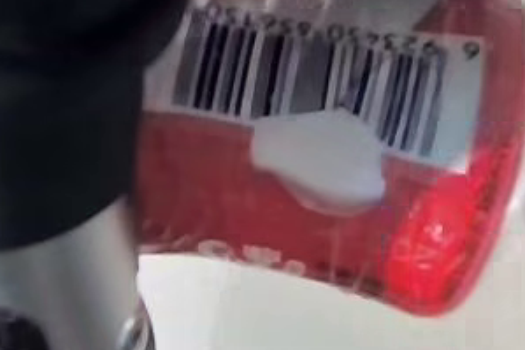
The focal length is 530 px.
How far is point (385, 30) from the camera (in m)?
0.088
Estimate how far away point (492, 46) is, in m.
0.084
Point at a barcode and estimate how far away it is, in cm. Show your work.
Pixel: (246, 67)
Opposite edges: (182, 46), (440, 98)
Apparent size = sqrt((440 - 182)^2 + (98 - 46)^2) = 263 px
Real size: about 4.2 cm
Distance = focal length * real size / apparent size = 530 * 4.2 / 263 = 8.5 cm
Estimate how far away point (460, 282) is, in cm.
8.6
